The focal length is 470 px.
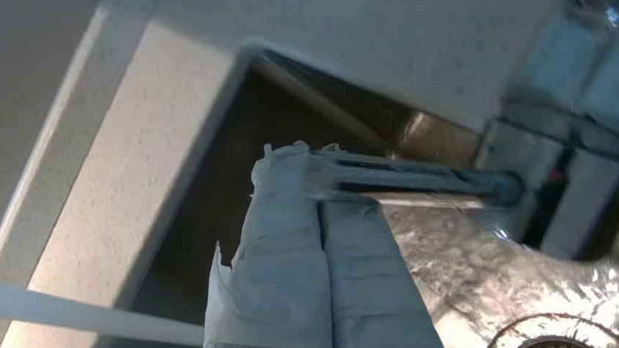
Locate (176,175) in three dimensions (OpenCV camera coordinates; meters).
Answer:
(-0.105, 0.002, 0.365)

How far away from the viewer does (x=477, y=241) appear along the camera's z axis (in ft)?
1.471

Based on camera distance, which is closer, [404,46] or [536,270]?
[404,46]

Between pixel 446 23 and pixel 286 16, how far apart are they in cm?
11.8

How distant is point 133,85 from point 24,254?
222mm

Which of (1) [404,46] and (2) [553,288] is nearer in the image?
(1) [404,46]

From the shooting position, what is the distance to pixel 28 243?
46.8 centimetres

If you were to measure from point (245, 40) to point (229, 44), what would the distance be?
0.017m

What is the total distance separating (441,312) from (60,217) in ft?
1.252

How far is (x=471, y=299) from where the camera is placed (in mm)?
437

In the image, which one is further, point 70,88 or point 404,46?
point 70,88

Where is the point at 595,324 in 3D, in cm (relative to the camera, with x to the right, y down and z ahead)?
(22.0, 11.7, 38.0)

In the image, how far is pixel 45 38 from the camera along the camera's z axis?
0.428m

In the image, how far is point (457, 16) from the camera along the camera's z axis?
0.250 metres

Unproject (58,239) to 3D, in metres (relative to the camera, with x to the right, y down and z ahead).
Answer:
(-0.247, 0.064, 0.439)

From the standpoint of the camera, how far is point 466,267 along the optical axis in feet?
1.466

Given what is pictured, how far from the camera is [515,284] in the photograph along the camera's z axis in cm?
42.0

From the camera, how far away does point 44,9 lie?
1.370ft

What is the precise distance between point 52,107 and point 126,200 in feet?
0.496

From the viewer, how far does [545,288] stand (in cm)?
40.6

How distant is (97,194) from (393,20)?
0.979 ft
